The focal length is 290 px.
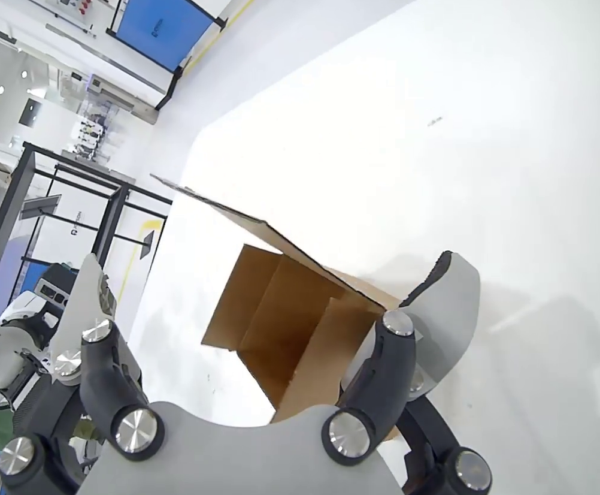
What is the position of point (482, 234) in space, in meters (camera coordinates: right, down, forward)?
(0.111, -0.008, 0.189)

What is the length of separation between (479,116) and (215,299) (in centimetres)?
35.5

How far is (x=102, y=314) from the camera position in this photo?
8.5 cm

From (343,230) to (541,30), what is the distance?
0.20m

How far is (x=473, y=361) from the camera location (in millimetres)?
175

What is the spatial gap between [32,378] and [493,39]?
51.5 cm

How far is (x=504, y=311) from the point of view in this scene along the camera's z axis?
17.1 centimetres

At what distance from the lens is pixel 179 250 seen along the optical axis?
54.5 cm

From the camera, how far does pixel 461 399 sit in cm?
17.4

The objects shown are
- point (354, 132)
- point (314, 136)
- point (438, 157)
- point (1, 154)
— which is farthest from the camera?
point (1, 154)

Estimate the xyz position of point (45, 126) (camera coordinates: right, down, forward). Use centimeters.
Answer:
(-378.3, -179.1, 361.5)

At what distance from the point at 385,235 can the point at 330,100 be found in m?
0.19

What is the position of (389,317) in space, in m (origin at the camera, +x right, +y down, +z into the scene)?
(0.024, 0.020, 0.085)

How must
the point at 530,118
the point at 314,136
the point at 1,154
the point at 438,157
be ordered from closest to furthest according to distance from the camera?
the point at 530,118, the point at 438,157, the point at 314,136, the point at 1,154

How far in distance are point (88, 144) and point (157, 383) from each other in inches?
187.05

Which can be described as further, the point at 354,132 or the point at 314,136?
the point at 314,136

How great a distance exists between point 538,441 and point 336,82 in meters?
0.35

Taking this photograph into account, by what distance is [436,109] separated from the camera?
235mm

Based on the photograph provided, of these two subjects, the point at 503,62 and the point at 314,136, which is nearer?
the point at 503,62

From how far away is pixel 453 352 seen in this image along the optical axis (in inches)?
3.44

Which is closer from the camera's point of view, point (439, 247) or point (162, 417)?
point (162, 417)

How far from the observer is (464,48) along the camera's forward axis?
0.23 metres

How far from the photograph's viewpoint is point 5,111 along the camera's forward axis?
3515 millimetres
